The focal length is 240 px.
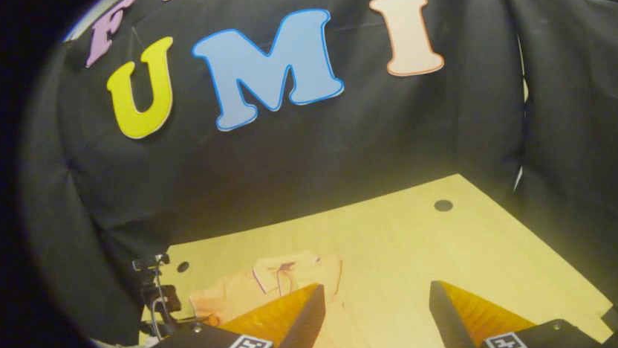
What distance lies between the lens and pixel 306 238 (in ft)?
2.12

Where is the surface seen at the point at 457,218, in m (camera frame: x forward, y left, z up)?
(0.502, -0.368, -0.130)

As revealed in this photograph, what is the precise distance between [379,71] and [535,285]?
0.70m

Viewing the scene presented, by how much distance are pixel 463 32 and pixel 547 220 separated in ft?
2.41

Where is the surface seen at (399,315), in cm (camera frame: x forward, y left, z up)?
(32.6, -13.9, -28.2)

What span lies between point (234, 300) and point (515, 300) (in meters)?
0.59

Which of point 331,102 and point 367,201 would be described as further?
point 367,201

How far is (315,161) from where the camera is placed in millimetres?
699

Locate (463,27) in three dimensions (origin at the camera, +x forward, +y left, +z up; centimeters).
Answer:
(48.4, -41.9, 52.6)

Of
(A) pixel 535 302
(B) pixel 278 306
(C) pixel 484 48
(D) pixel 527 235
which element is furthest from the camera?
(C) pixel 484 48

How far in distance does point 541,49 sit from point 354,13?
54.7 cm

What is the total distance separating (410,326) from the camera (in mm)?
296

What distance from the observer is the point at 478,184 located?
66.9 cm

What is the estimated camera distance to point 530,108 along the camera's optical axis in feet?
1.50

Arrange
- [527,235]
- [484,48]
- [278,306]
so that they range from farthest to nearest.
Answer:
[484,48] → [527,235] → [278,306]

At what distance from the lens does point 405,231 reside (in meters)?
0.54

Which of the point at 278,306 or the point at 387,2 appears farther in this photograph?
the point at 387,2

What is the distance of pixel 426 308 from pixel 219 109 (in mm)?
726

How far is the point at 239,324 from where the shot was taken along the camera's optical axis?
0.305 ft

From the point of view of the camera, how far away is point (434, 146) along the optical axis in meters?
0.67

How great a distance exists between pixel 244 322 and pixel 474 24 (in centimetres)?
87.1

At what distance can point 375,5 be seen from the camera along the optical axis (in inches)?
20.16

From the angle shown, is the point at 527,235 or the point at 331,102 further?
the point at 331,102
